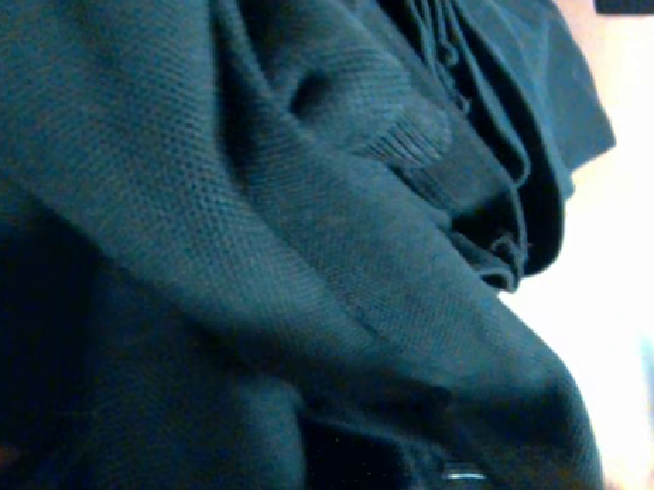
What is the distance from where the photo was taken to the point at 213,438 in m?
0.09

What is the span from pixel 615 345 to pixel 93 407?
368 millimetres

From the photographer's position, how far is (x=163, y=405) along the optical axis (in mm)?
86

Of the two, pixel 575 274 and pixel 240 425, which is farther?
pixel 575 274

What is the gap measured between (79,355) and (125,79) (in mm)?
55

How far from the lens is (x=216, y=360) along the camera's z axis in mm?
90

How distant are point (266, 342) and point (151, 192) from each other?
0.04 m

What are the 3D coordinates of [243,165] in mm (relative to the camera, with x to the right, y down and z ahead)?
(-15, -15, 84)

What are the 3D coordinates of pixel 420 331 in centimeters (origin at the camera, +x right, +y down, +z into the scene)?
(2.0, 1.9, 10.1)

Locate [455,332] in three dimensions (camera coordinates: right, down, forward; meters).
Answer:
(0.028, 0.019, 0.104)

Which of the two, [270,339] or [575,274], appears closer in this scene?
[270,339]

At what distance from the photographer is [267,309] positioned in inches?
3.41

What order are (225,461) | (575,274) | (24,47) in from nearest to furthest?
(24,47)
(225,461)
(575,274)

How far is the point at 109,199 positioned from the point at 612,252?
407 millimetres

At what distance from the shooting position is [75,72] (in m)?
0.07

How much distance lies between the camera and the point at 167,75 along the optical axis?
0.234 ft

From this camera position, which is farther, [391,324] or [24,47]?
[391,324]

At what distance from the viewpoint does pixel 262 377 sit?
95 millimetres

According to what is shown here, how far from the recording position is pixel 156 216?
76 millimetres

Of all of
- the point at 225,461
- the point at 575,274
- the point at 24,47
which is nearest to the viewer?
the point at 24,47

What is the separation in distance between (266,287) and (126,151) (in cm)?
3.4

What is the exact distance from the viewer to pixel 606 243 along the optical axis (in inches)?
14.96

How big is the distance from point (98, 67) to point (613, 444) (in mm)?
363
